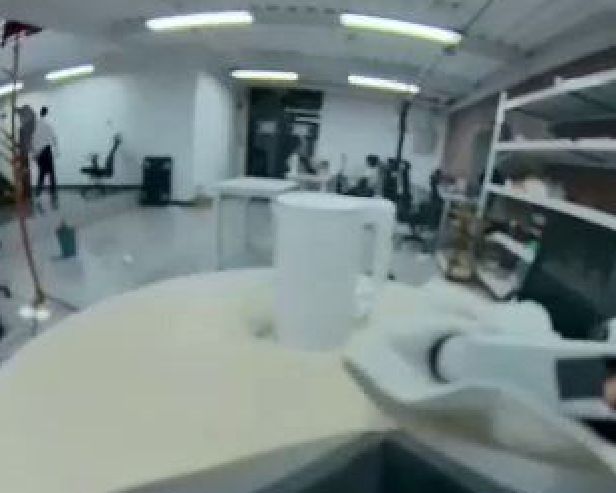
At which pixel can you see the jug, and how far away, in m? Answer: (321, 268), 0.46 m
